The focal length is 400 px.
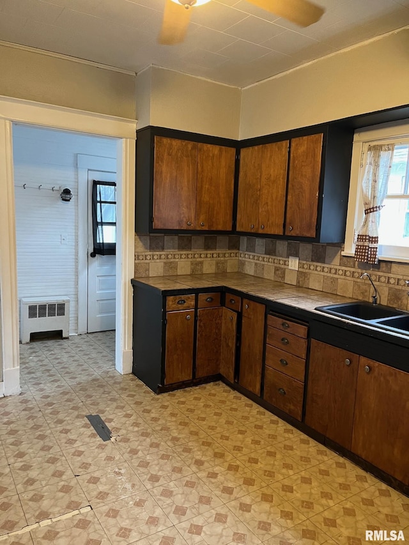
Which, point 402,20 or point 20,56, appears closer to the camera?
point 402,20

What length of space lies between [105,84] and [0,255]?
167 cm

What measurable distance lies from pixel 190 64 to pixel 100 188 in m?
2.04

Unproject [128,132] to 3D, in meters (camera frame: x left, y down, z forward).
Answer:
(0.67, -1.24, 3.52)

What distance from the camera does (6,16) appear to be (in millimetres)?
2541

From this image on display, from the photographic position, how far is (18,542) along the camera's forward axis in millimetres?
1807

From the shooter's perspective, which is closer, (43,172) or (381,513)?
(381,513)

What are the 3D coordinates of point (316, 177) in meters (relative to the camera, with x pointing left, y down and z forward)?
(-0.84, -0.72, 3.01)

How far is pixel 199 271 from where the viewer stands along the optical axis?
4059mm

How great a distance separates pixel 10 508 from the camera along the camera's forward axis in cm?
200

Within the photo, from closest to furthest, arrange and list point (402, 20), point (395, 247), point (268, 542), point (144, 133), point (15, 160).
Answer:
point (268, 542) → point (402, 20) → point (395, 247) → point (144, 133) → point (15, 160)

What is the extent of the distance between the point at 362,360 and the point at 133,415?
1.68m

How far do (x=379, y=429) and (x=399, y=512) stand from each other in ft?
1.33

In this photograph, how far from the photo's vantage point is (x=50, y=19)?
8.38 feet

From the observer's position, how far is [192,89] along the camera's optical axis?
351cm

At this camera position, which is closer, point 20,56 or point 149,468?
point 149,468

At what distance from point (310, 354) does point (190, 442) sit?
1.00 metres

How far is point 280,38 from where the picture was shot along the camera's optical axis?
2.67 metres

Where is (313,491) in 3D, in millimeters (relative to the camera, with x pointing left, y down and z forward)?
(-605, 1213, 2215)

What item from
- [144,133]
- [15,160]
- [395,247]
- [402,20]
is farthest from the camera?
[15,160]

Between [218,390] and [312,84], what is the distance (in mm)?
2592

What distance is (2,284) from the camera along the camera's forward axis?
10.2 feet

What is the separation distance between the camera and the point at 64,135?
4555mm
